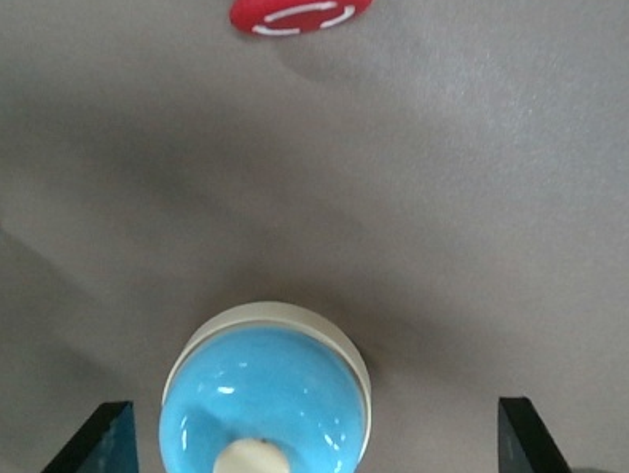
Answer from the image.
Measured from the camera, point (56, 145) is 18.8 centimeters away.
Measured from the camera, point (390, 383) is 19.9 centimeters away.
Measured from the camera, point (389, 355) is 19.7 centimeters away.
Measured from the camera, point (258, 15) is 15.0 centimeters away.
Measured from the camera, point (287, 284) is 19.4 centimeters away.
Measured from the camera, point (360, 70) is 17.8 centimeters away.
